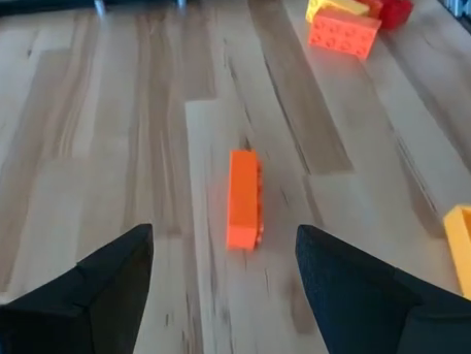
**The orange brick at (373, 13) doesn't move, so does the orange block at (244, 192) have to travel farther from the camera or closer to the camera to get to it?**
farther

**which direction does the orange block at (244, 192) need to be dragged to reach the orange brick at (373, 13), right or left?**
right

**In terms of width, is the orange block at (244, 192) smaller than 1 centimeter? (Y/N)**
N

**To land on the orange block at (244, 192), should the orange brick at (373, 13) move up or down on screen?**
down

